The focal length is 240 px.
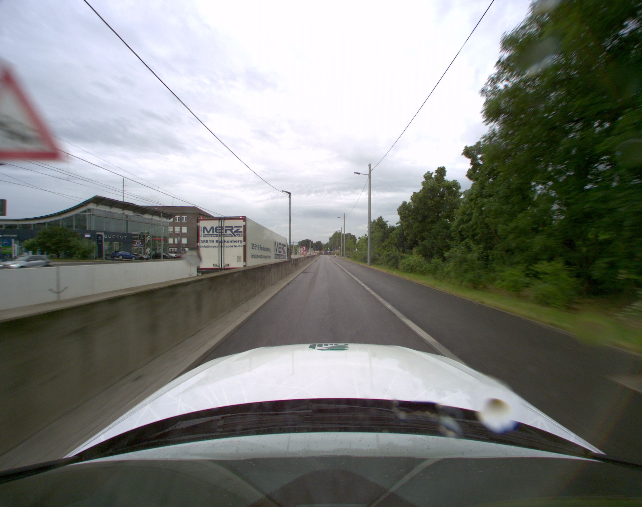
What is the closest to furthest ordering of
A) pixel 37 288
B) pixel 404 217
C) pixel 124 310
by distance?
1. pixel 124 310
2. pixel 37 288
3. pixel 404 217

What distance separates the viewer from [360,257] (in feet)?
127

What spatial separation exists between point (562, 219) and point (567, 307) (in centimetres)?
406

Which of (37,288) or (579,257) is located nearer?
(37,288)

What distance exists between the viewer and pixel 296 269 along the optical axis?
19249 millimetres

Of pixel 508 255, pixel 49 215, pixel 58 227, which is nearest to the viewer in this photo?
pixel 508 255

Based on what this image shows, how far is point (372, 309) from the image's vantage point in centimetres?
626

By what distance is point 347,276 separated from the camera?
14.5m

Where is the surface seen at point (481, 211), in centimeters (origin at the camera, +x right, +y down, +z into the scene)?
(1048, -272, 1619)

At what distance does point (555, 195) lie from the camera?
9.52 meters

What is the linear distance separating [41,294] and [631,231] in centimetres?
2040

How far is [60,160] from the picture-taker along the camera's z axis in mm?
1837

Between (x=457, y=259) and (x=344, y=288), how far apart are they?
210 inches

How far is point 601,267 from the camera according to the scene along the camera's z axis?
7.37 meters

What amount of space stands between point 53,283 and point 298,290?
10.6 m

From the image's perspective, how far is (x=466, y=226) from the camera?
726 inches

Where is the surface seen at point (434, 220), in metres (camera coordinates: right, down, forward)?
(11.24, -3.21, 24.83)

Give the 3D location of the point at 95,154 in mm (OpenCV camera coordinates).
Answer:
(-1863, -778, 1948)

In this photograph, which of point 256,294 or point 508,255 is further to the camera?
point 508,255

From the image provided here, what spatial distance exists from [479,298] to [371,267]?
47.6 ft

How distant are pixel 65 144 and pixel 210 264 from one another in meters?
10.7

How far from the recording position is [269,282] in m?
10.0

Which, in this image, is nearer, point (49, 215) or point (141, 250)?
point (49, 215)
